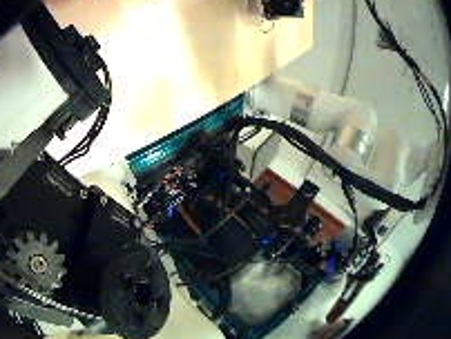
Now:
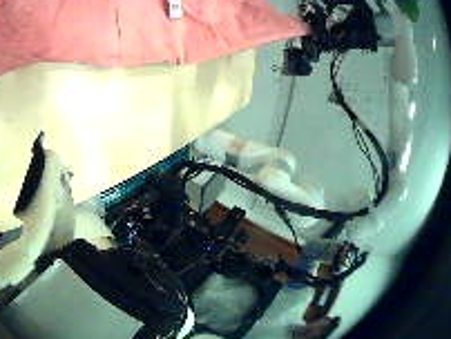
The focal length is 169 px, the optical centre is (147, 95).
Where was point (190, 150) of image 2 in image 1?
[245, 101]
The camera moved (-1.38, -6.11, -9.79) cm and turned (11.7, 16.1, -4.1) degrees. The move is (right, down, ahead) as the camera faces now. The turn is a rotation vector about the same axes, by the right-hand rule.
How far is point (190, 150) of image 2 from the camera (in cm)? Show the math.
Same point in image 1: (245, 101)
Lens distortion: too large to triangulate
Depth ~ 54.7 cm
